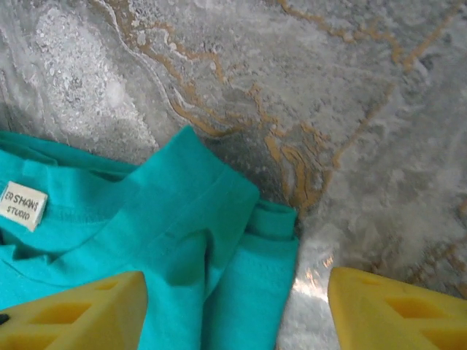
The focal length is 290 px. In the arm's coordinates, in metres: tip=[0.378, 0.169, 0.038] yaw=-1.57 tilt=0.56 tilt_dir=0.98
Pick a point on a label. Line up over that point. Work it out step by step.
Label: pixel (22, 205)
Going straight down, the gripper lands at: (250, 270)
Error right in the image ≈ -0.103 m
Error up in the image ≈ 0.018 m
Image right, in the arm's axes = (cos(yaw), sin(yaw)) = (cos(-1.57), sin(-1.57)) = (0.001, -1.000)
Image up, in the arm's axes = (-sin(yaw), cos(yaw)) = (1.000, 0.001)
Move = error right * image right + error up * image up = -0.103 * (0.001, -1.000) + 0.018 * (1.000, 0.001) = (0.018, 0.103) m
Target = tip + move = (0.378, 0.169) + (0.018, 0.103) = (0.396, 0.272) m
Distance to move = sqrt(0.018^2 + 0.103^2) = 0.105 m
Lined up to begin with (within 0.02 m)? 0.105 >= 0.02, so no
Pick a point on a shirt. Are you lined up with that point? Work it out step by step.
Shirt: pixel (183, 219)
Going straight down, the gripper lands at: (250, 270)
Error right in the image ≈ -0.019 m
Error up in the image ≈ 0.020 m
Image right, in the arm's axes = (cos(yaw), sin(yaw)) = (cos(-1.57), sin(-1.57)) = (0.001, -1.000)
Image up, in the arm's axes = (-sin(yaw), cos(yaw)) = (1.000, 0.001)
Move = error right * image right + error up * image up = -0.019 * (0.001, -1.000) + 0.020 * (1.000, 0.001) = (0.020, 0.019) m
Target = tip + move = (0.378, 0.169) + (0.020, 0.019) = (0.398, 0.188) m
Distance to move = sqrt(0.020^2 + 0.019^2) = 0.028 m
Lined up (within 0.02 m)? 0.028 >= 0.02, so no
